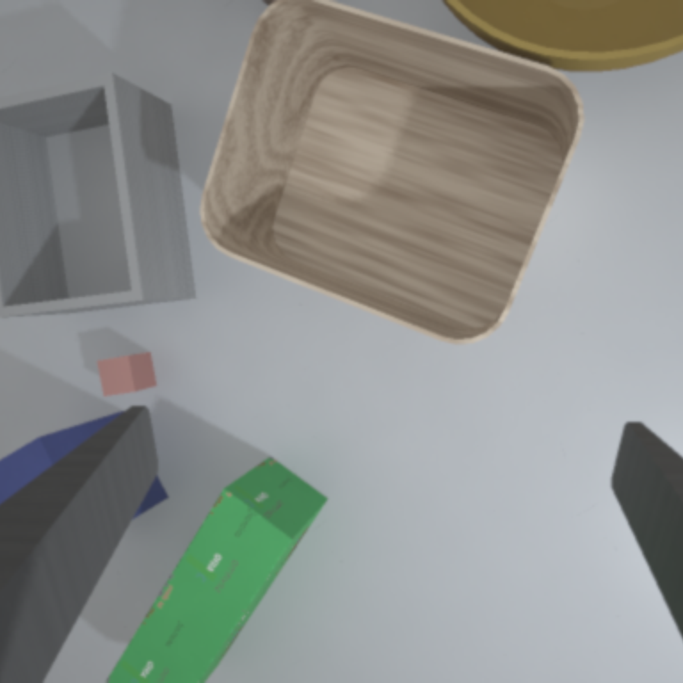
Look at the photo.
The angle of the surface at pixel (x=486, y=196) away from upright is 90°.
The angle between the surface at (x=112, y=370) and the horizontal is 0°.
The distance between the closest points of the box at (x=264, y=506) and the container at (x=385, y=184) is 0.120 m.
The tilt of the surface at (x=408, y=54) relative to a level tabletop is 90°.
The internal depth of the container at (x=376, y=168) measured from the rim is 0.082 m.
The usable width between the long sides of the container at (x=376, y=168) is 0.118 m.
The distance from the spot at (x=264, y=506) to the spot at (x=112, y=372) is 0.136 m.
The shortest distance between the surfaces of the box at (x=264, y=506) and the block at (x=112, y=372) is 0.091 m.
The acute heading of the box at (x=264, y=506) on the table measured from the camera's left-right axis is 58°.
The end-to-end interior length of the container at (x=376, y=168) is 0.150 m.
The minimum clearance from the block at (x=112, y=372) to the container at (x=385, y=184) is 0.112 m.
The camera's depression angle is 72°.
